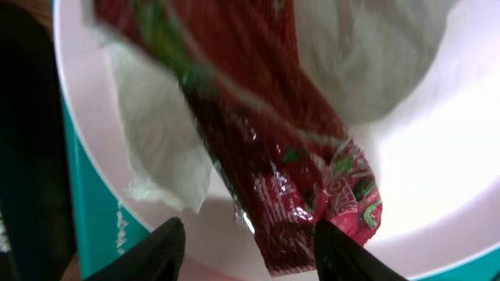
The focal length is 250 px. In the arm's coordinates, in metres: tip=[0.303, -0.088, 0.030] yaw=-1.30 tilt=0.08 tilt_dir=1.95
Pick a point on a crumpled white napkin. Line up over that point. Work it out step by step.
Crumpled white napkin: pixel (156, 148)
Spot straight below the gripper: (248, 231)
Gap right in the image ≈ -0.040 m
Gap up in the image ≈ 0.023 m
Image right, in the arm's axes = (cos(yaw), sin(yaw)) = (cos(-1.30), sin(-1.30)) = (0.267, -0.964)
Image up, in the arm's axes = (-sin(yaw), cos(yaw)) = (0.964, 0.267)
Move = gap right × image right + gap up × image up = -0.040 × (0.267, -0.964) + 0.023 × (0.964, 0.267) = (0.011, 0.045) m
New position = tip + move = (0.303, -0.088) + (0.011, 0.045) = (0.314, -0.043) m
Distance to move = √(0.011² + 0.045²) = 0.046 m
Lined up before moving (within 0.02 m)? 0.046 ≥ 0.02, so no
